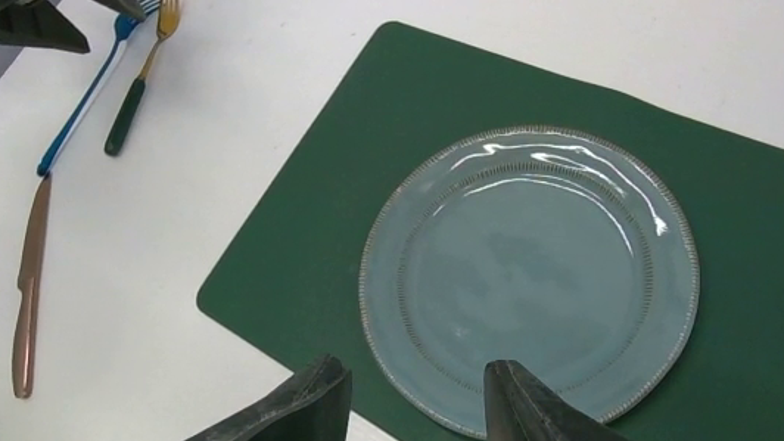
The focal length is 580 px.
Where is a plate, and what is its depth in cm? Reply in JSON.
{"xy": [535, 248], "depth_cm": 39.7}
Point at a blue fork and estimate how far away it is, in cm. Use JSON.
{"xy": [53, 149], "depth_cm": 55.0}
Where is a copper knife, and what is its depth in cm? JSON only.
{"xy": [34, 248], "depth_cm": 51.6}
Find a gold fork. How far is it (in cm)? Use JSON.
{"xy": [168, 21], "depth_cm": 57.0}
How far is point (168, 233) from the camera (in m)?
0.487
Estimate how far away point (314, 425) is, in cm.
10.8
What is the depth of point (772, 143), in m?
0.389
